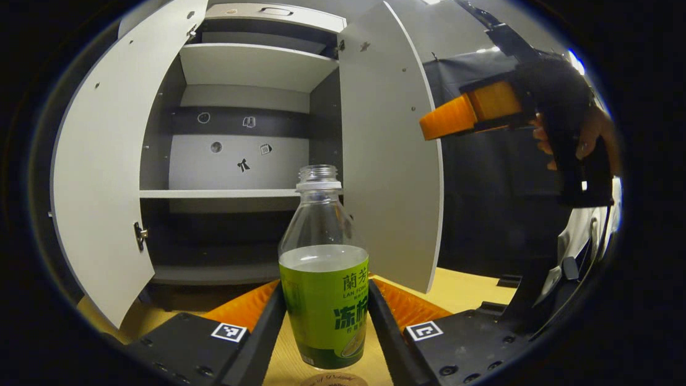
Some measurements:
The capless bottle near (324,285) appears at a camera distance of 0.099 m.
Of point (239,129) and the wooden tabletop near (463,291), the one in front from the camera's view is the wooden tabletop near (463,291).
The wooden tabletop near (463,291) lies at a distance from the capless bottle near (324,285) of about 0.589 m.
